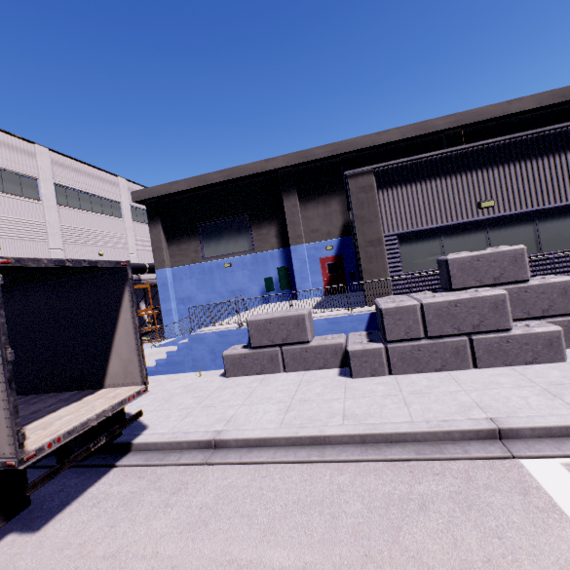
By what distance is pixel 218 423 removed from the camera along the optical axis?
687 cm

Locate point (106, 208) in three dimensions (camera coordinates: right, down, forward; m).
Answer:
(-16.03, -6.95, 27.73)

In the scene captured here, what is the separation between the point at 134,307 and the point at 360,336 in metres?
6.21

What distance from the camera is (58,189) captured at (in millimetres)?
23246

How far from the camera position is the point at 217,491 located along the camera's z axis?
5.01 metres

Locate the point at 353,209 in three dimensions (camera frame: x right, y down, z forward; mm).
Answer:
(2521, -2834, 11502)

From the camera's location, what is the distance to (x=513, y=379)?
6821 mm

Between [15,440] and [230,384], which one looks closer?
[15,440]

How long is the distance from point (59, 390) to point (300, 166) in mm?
17287

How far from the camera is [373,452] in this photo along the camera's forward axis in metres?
5.29

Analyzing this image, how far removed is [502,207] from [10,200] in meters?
26.6

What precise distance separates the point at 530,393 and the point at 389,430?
119 inches

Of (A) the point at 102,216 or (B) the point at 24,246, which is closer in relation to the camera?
(B) the point at 24,246

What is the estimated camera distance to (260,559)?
3.68 metres

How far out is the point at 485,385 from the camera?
674 centimetres

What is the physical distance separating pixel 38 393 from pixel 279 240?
610 inches

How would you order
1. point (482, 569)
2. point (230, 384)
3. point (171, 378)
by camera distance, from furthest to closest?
point (171, 378) → point (230, 384) → point (482, 569)

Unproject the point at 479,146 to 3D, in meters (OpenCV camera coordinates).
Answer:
(6.75, -4.81, 10.71)

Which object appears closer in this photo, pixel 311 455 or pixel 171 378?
pixel 311 455

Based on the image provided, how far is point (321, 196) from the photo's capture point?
1980 cm

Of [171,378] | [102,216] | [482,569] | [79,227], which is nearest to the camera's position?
[482,569]

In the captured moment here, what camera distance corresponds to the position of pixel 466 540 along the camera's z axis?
3.54m

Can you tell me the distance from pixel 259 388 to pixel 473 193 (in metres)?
9.69
